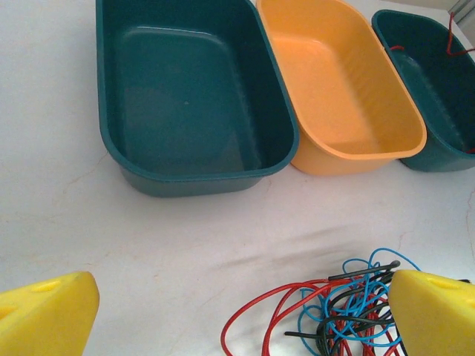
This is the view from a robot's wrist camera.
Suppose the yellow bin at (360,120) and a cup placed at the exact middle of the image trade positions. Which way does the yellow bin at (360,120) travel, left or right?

Left

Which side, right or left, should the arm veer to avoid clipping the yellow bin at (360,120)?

Left

